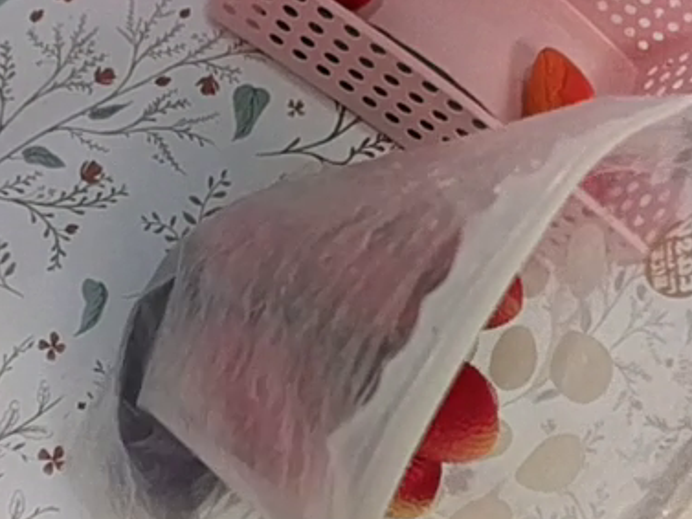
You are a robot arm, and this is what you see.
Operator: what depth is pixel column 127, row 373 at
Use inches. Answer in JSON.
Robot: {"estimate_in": 11.1}
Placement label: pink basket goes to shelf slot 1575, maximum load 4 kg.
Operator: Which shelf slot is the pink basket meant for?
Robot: The pink basket is meant for shelf slot 1575.
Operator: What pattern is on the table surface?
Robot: Leafy branches and small flowers
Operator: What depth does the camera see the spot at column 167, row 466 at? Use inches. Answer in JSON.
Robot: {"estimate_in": 11.0}
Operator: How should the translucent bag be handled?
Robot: Grip it gently by its edge so the thin material doesn't tear and the contents don't spill.
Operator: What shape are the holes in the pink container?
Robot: Small rounded ovals
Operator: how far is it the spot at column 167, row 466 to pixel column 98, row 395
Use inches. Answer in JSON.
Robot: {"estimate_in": 1.9}
